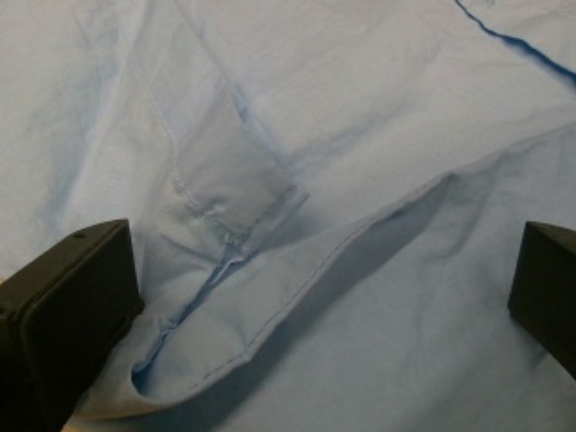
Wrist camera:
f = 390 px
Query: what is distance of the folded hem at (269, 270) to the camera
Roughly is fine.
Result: 11 cm.
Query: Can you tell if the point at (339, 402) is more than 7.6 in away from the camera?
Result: No.
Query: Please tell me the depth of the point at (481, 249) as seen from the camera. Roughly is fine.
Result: 12 cm.
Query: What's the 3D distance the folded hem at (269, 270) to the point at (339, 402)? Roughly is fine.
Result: 4 cm.
